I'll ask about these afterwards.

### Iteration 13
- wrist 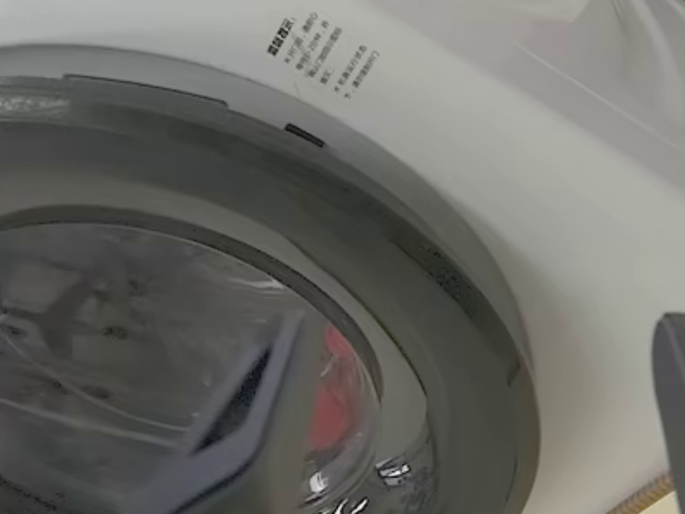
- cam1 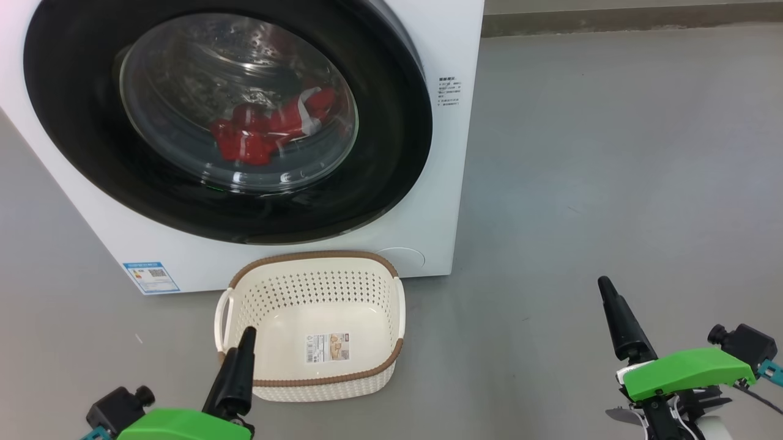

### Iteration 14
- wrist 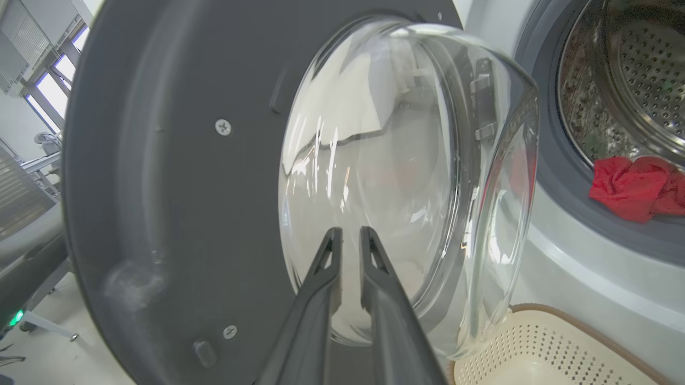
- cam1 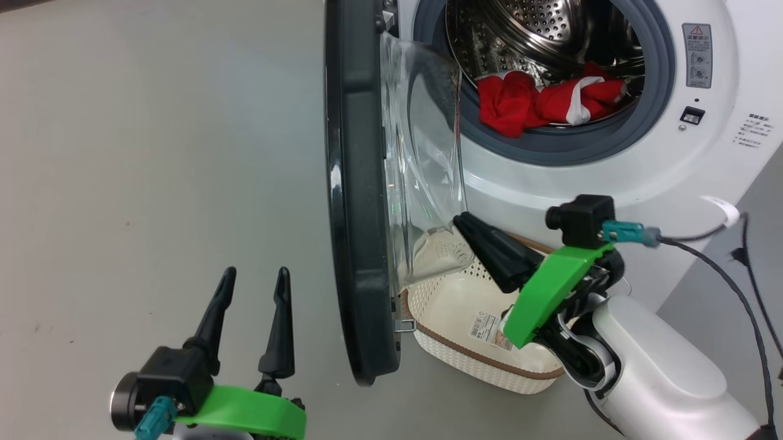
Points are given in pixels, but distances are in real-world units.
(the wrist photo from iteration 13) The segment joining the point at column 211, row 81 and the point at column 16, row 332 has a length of 24 cm.
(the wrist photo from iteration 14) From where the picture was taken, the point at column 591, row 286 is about 37 cm away.
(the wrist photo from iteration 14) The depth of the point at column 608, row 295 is 35 cm.
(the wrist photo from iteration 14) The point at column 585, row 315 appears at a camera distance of 40 cm.
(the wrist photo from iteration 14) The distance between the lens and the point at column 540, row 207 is 40 cm.
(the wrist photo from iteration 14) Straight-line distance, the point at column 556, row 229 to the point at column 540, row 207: 4 cm.
